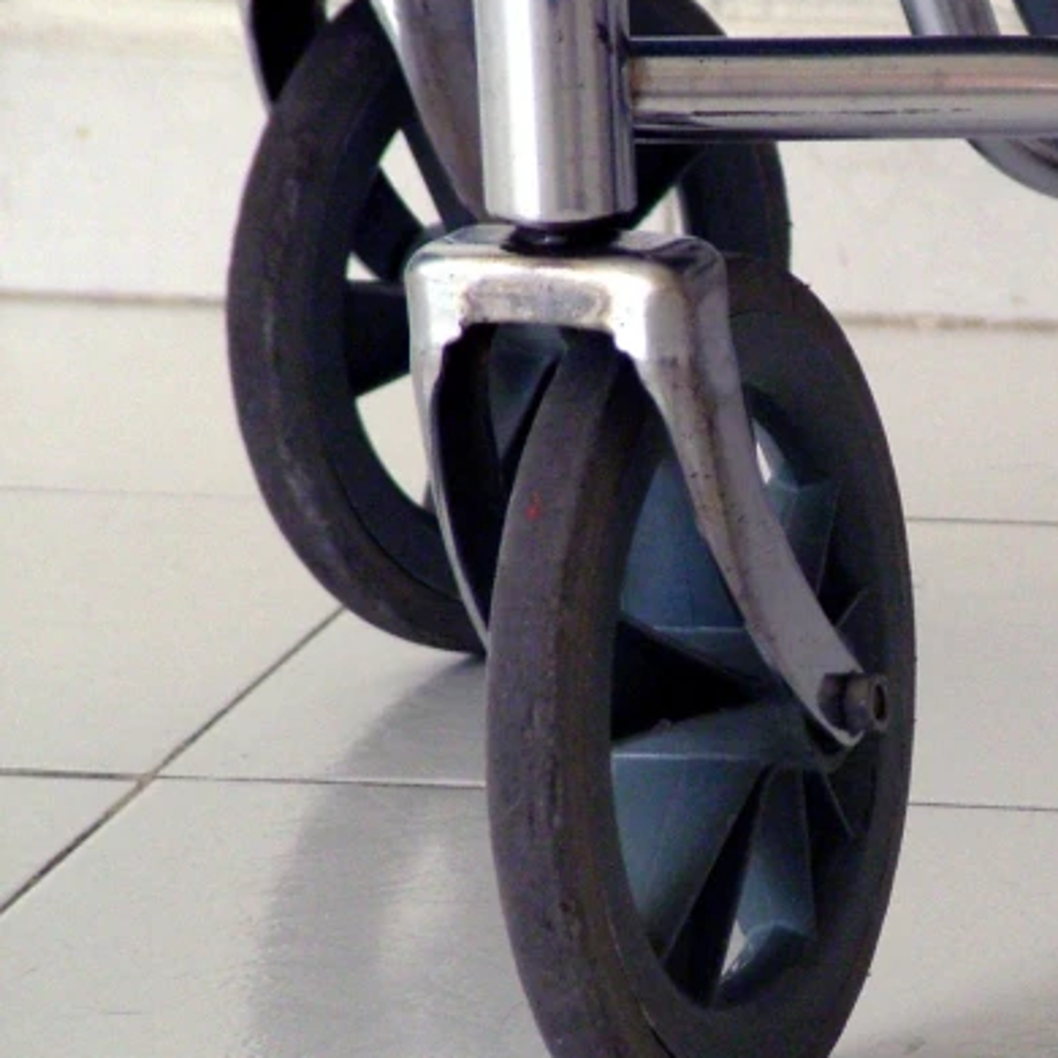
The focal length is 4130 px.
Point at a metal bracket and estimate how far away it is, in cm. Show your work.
Location: (687, 400)
Endpoints: (492, 226), (866, 725)
Size in pixels = √((866 - 492)² + (725 - 226)²) = 624 px
Physical size ≈ 13.5 cm
Distance from the camera = focal length × physical size / size in pixels = 4130 × 13.5 / 624 = 89.4 cm
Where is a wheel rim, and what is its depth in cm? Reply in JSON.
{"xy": [733, 774], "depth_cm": 94.0}
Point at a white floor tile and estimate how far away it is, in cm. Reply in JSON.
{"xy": [1053, 676], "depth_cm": 122.6}
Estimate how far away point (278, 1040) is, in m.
1.010
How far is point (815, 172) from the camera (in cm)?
161.6
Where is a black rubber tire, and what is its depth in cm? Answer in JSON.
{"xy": [611, 674], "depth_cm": 91.0}
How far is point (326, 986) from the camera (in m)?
1.038
